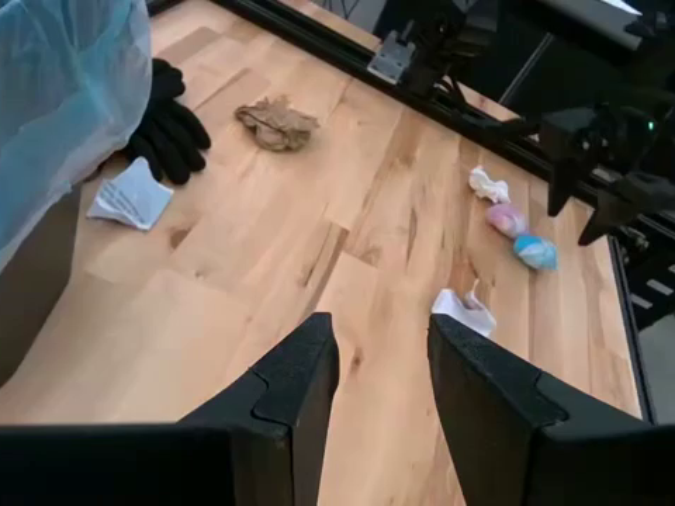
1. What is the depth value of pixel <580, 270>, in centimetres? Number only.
61.2
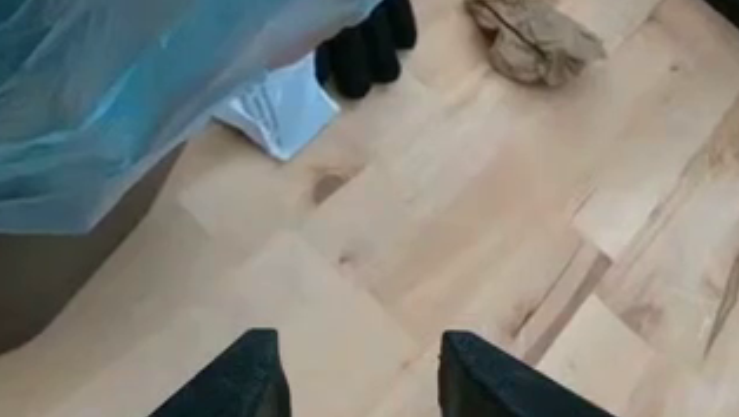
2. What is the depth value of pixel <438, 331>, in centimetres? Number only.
37.4
